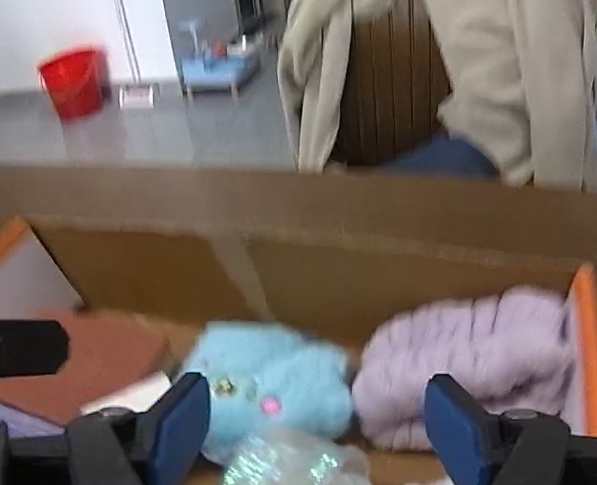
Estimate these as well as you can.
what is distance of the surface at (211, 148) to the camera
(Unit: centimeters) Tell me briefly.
It's about 230.5 centimeters away.
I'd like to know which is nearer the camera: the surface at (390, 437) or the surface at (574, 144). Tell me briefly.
It looks like the surface at (390, 437) is nearer.
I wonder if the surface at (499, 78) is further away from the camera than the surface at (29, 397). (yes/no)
yes
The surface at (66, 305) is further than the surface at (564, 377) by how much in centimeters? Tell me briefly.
Estimated 14.1 centimeters.
